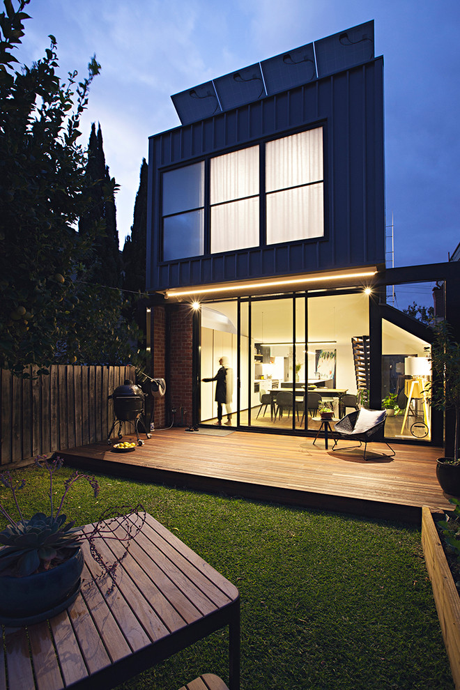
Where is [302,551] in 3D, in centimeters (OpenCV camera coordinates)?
(63, 180, 310)

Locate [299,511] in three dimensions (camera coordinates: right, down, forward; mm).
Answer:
(775, 1865, 3986)

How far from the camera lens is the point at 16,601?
134 centimetres

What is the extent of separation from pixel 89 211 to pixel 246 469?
385 cm

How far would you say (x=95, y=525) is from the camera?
211 centimetres

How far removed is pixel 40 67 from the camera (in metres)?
1.92

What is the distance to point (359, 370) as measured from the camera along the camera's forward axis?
6957mm

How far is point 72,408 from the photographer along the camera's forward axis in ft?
20.5

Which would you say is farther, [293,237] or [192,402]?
[192,402]

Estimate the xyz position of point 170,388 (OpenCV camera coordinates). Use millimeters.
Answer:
(-1442, 1054, 8633)

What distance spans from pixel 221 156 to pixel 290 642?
303 inches

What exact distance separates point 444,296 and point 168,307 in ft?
19.1

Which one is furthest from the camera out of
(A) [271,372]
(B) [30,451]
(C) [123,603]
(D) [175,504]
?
(A) [271,372]

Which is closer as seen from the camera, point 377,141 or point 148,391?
point 377,141

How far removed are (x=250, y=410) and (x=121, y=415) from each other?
285 cm

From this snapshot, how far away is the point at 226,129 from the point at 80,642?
809cm

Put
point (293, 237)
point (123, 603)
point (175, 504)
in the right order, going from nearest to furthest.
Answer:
1. point (123, 603)
2. point (175, 504)
3. point (293, 237)

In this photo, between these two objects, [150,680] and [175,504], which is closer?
[150,680]

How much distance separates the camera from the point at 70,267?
208cm

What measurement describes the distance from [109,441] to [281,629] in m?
5.10

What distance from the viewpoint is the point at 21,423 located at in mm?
5379

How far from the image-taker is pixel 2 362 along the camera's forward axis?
8.13ft

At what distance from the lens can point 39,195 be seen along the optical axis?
75.4 inches
